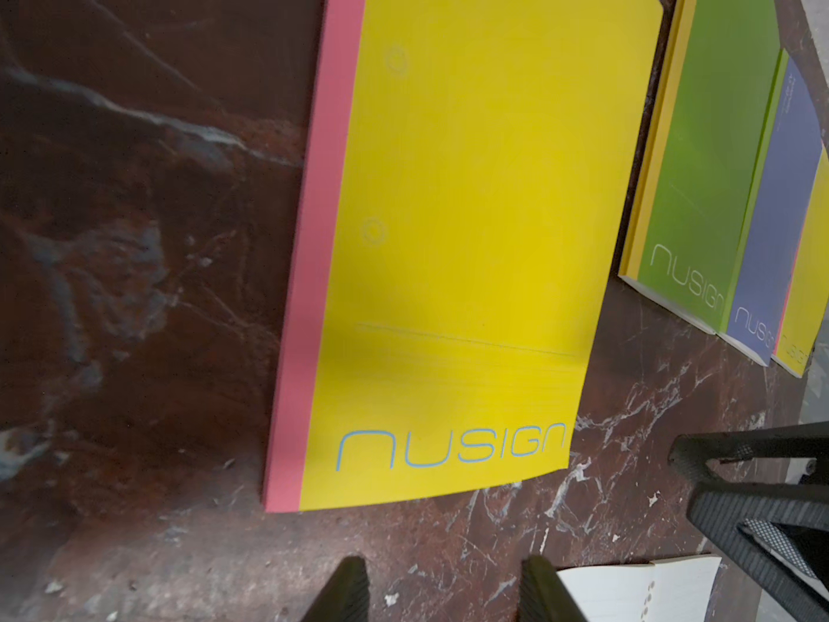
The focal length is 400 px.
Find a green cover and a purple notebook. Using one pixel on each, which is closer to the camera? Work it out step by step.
Green cover: at (689, 258), depth ≈ 24.7 cm
Purple notebook: at (795, 141), depth ≈ 33.9 cm
Comparison: 24.7 < 33.9
Answer: green cover
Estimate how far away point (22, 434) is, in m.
0.086
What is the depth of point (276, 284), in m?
0.114
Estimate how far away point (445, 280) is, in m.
0.142
